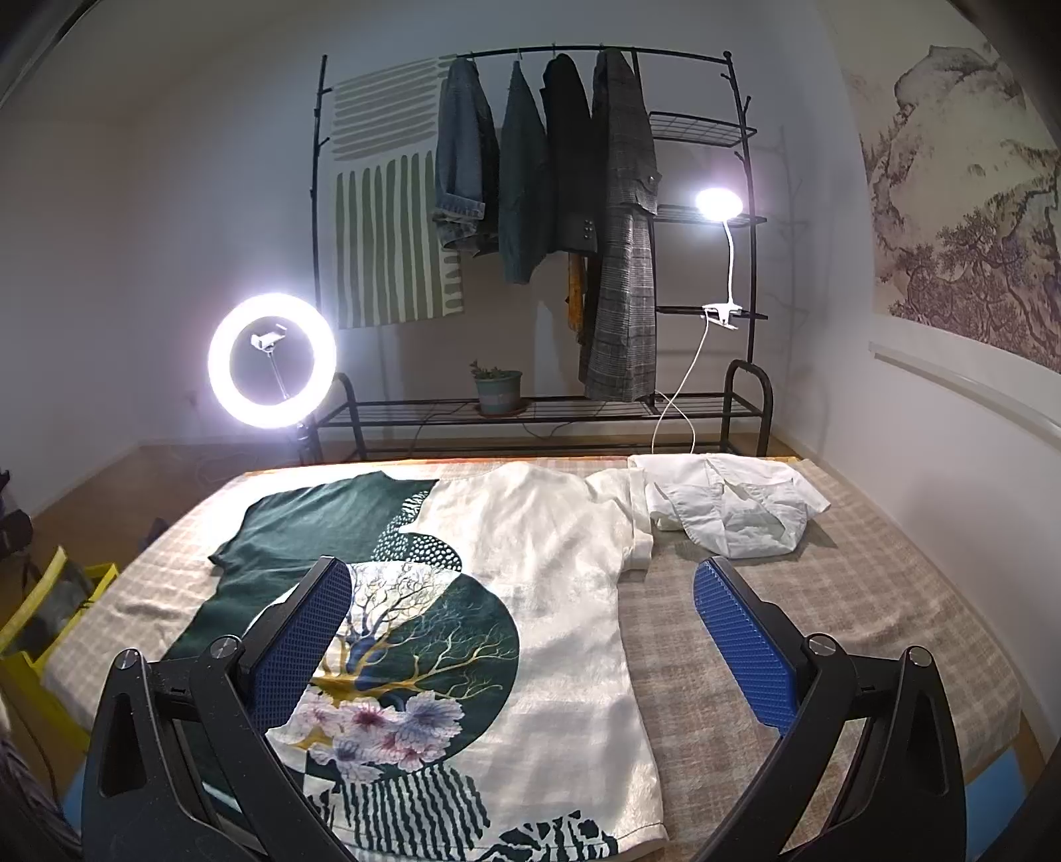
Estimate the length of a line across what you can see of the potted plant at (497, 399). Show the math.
Physical size ≈ 14.6 cm
Edge pixels: (495, 367), (499, 417)
Apparent size = sqrt((499 - 495)^2 + (417 - 367)^2) = 50 px
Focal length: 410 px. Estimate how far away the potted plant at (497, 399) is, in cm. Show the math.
Distance = focal length * physical size / apparent size = 410 * 14.6 / 50 = 119.7 cm
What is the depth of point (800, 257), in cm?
117.5
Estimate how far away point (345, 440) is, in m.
1.549
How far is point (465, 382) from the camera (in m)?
1.584
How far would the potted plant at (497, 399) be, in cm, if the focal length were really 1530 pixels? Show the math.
Distance = focal length * physical size / apparent size = 1530 * 14.6 / 50 = 446.8 cm
